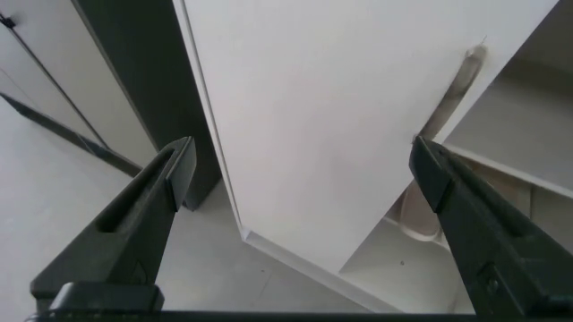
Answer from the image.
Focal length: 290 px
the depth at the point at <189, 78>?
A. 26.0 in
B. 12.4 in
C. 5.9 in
A
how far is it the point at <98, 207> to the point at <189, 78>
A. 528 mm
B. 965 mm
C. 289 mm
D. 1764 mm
A
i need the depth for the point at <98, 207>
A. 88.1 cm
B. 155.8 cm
A
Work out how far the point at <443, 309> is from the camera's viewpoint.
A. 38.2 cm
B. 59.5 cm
B
